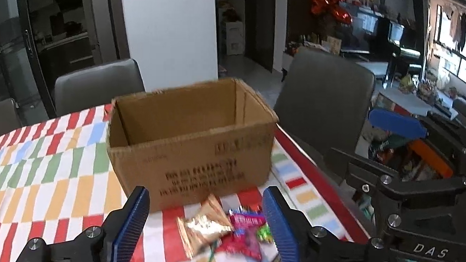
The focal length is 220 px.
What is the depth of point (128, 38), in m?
1.23
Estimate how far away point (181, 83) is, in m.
1.52
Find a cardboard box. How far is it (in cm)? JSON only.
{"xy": [193, 142], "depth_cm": 26.6}
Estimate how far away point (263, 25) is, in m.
2.78
